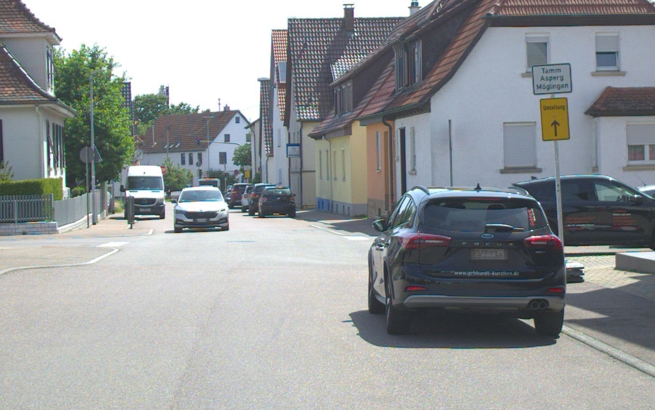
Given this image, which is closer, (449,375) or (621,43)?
(449,375)

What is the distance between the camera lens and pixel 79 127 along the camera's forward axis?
64.8 metres

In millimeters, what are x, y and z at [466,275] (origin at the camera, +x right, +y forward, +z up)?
(1339, 15228, -670)

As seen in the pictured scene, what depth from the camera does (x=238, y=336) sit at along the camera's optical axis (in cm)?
1629

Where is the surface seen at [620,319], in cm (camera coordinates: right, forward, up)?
(322, 1737, -125)

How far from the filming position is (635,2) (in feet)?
154

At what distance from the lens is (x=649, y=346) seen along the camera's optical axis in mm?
14817

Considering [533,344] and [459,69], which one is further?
[459,69]

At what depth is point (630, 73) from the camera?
4709cm

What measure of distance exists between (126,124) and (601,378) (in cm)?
6353

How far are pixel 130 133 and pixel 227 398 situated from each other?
65.1 meters

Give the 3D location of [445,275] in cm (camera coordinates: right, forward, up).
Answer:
(114, 1534, -68)

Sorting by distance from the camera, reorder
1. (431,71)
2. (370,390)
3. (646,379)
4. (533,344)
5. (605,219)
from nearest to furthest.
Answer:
(370,390) < (646,379) < (533,344) < (605,219) < (431,71)

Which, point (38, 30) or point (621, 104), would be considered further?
point (38, 30)

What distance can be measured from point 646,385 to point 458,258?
10.7 feet

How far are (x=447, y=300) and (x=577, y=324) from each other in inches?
103

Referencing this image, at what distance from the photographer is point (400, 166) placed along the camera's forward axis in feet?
185

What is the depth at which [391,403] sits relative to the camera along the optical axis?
36.8ft

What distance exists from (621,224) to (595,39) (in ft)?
50.8

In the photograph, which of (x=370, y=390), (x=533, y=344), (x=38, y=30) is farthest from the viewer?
(x=38, y=30)

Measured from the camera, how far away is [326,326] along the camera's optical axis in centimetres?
1717

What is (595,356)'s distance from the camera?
14.6 meters

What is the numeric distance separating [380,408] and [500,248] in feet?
14.9
